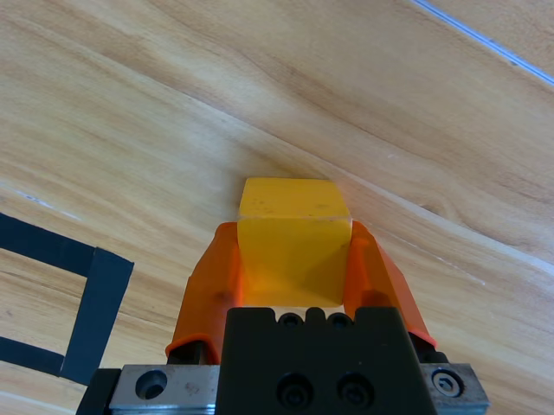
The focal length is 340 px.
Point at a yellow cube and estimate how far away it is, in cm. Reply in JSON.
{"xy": [295, 220], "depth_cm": 11.8}
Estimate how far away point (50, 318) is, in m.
0.19
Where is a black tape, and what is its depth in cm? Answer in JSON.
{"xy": [106, 271], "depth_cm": 17.2}
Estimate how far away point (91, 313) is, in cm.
18.4
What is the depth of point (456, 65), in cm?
12.8
